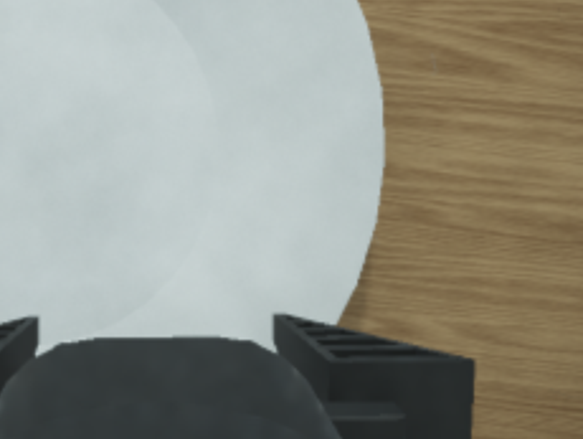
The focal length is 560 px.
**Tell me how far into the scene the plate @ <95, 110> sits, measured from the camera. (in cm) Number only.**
19.4

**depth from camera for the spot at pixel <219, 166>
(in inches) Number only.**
8.2

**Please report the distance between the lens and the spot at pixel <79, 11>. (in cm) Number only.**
18.7

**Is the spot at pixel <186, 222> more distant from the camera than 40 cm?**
nope

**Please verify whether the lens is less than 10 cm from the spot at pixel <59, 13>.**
nope

